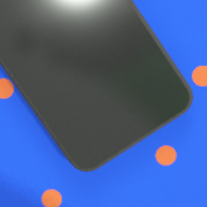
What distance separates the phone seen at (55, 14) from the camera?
307 mm.
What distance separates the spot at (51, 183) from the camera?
334 mm.
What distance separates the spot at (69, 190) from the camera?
335 mm.
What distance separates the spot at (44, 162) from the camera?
332 mm.
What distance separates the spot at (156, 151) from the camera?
332 mm.
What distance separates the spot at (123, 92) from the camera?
316 mm.
